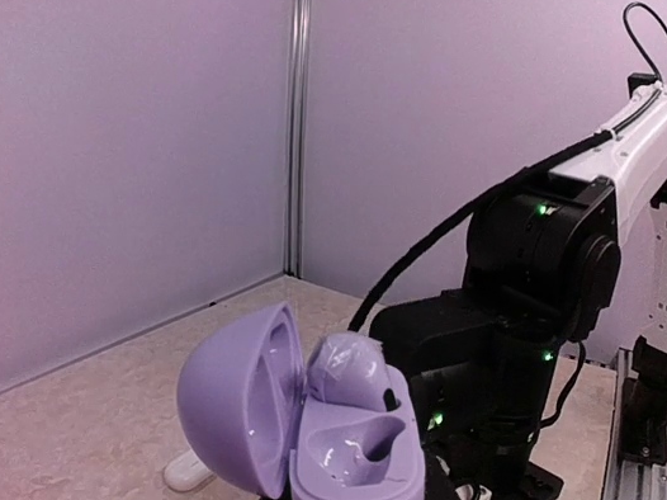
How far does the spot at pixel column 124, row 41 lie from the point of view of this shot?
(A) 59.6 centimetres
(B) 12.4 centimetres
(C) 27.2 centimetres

A

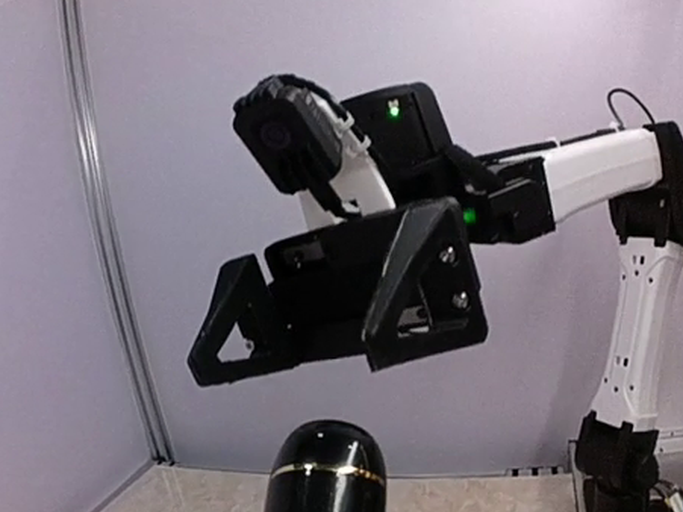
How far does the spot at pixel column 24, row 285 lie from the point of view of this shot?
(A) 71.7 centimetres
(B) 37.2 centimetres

A

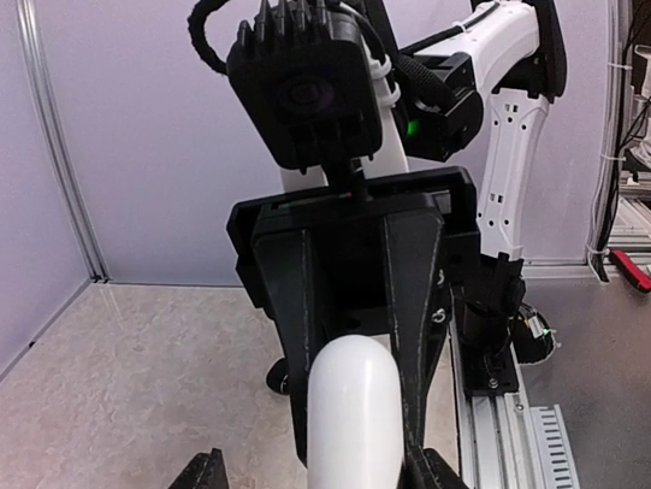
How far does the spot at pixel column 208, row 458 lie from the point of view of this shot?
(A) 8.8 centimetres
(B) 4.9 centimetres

A

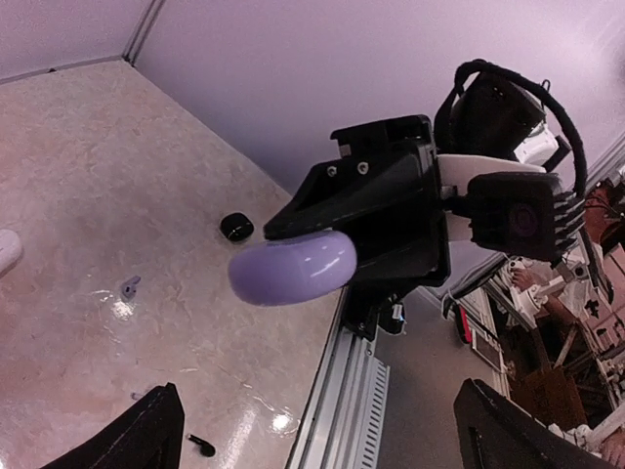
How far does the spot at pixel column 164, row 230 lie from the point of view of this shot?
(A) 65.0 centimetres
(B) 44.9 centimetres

B

